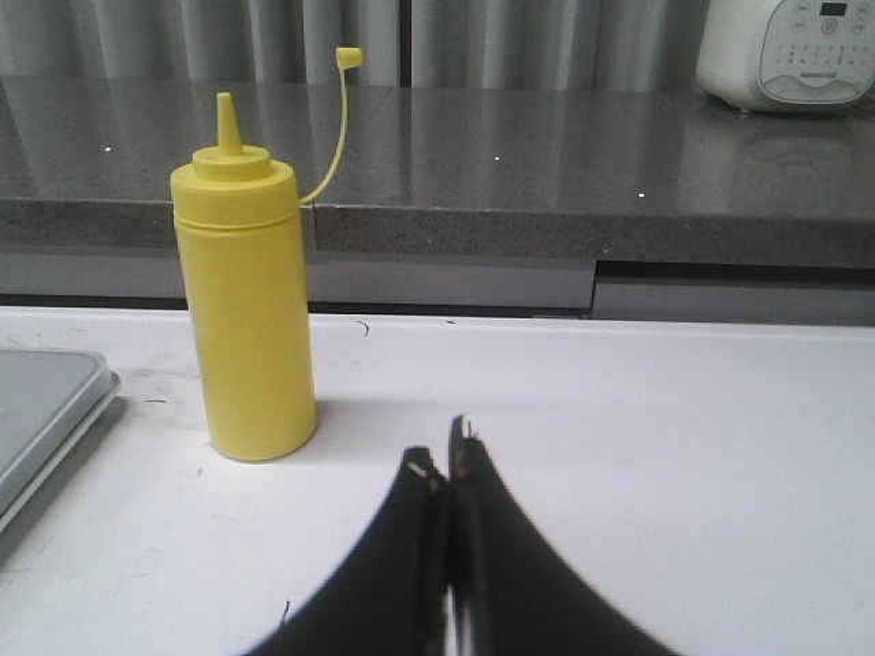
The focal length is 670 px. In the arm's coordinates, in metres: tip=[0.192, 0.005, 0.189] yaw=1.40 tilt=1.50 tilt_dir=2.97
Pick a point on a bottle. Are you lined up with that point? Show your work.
Bottle: at (246, 315)
Where the gripper would land, going straight down: below the picture
Gap right in the picture ≈ -0.103 m
Gap up in the picture ≈ 0.219 m
Picture right, in the arm's axes = (cos(yaw), sin(yaw)) = (cos(1.40), sin(1.40)) = (0.170, 0.985)
Picture up, in the arm's axes = (-sin(yaw), cos(yaw)) = (-0.985, 0.170)
Move = gap right × picture right + gap up × picture up = -0.103 × (0.170, 0.985) + 0.219 × (-0.985, 0.170) = (-0.233, -0.064) m
Target = tip + move = (0.192, 0.005) + (-0.233, -0.064) = (-0.041, -0.059) m
Length of the move = √((-0.233)² + (-0.064)²) = 0.242 m
Lined up (within 0.02 m)? 0.242 ≥ 0.02, so no
